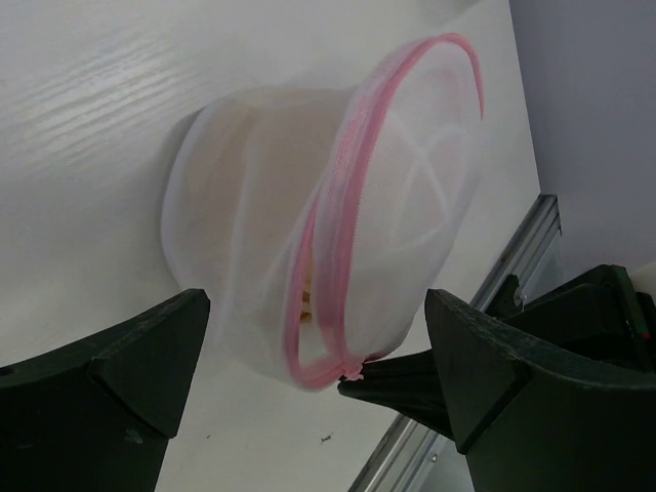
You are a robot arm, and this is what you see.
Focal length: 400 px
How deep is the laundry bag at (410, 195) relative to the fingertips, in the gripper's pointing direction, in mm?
49 millimetres

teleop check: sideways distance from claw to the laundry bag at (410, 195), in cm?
Right: 4.1 centimetres

